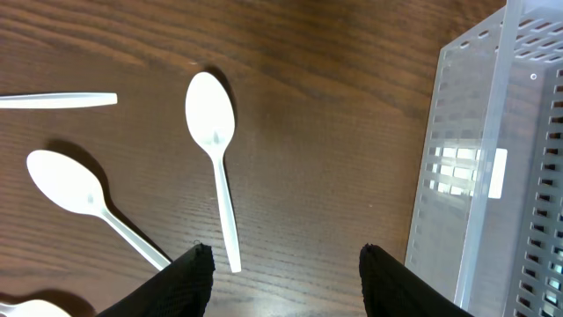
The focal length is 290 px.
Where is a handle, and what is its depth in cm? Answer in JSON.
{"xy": [223, 197], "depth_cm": 24.4}
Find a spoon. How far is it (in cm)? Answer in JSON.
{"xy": [209, 115], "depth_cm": 23.1}
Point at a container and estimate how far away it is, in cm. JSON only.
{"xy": [486, 246], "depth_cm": 26.3}
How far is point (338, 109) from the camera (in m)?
0.245
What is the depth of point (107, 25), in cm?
22.7
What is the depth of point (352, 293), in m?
0.259
